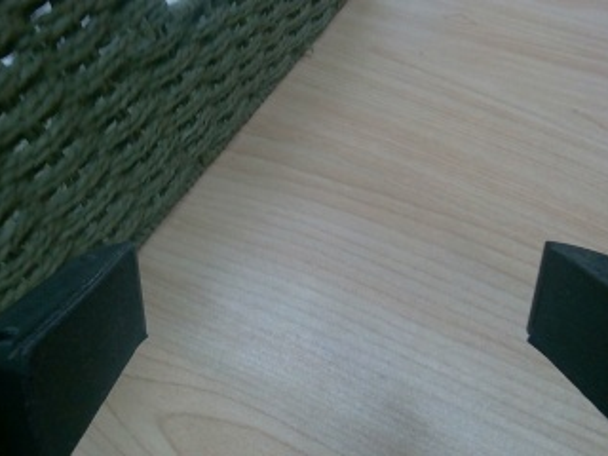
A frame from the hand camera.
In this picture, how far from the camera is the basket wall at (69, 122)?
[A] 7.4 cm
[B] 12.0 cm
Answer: [B] 12.0 cm
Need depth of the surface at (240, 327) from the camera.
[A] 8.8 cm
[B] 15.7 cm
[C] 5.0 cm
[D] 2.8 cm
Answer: [B] 15.7 cm
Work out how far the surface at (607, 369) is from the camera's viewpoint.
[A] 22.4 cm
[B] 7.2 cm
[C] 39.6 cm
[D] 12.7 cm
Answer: [B] 7.2 cm
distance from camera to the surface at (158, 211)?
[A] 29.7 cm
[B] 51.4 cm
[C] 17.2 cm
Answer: [C] 17.2 cm
